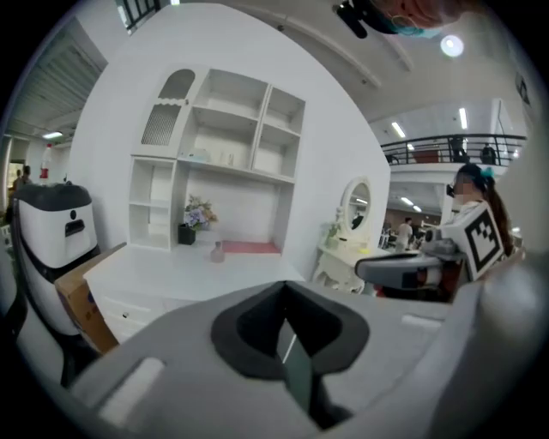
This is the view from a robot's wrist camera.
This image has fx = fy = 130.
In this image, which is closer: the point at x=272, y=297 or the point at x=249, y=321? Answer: The point at x=249, y=321.
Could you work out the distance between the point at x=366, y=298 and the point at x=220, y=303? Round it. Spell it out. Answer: Four inches.
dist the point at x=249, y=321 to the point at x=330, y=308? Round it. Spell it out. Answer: Two inches.
